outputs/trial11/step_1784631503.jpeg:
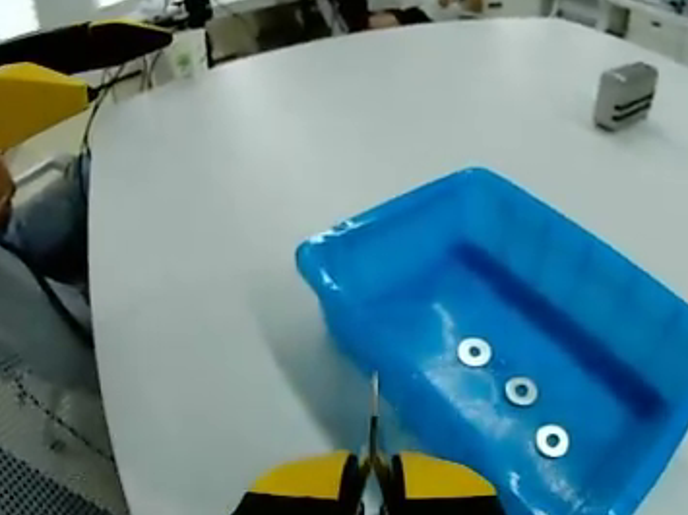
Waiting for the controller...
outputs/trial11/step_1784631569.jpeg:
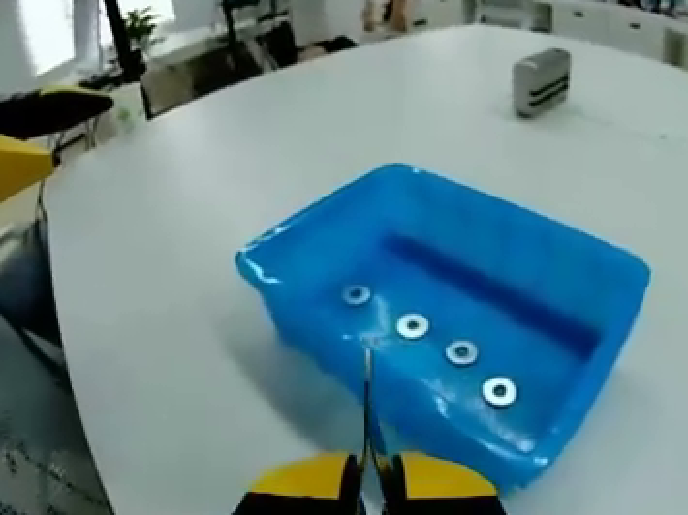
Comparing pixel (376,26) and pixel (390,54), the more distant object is pixel (376,26).
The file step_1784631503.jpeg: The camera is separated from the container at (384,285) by 9 inches.
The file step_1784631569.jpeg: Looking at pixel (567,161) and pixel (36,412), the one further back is pixel (567,161).
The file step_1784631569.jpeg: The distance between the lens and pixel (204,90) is 102 inches.
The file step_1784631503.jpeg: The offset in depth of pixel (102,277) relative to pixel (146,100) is -11 inches.
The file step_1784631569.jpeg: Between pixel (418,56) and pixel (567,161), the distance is 18 inches.
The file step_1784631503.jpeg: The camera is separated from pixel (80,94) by 4 inches.
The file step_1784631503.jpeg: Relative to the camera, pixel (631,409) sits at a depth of 6 inches.
